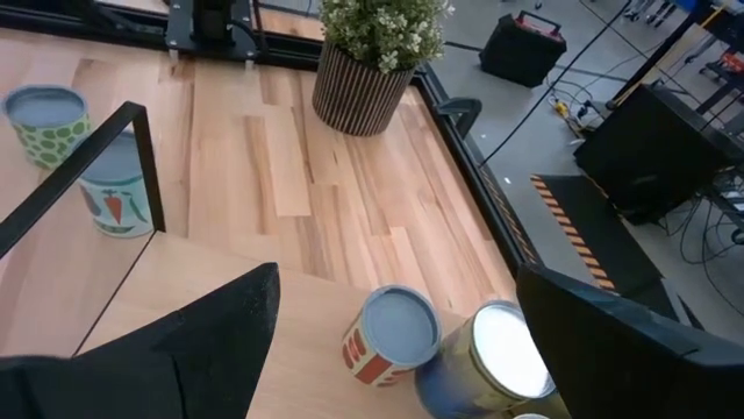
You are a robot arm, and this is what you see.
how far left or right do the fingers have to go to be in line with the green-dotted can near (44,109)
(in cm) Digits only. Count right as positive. -32.9
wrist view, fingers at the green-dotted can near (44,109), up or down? up
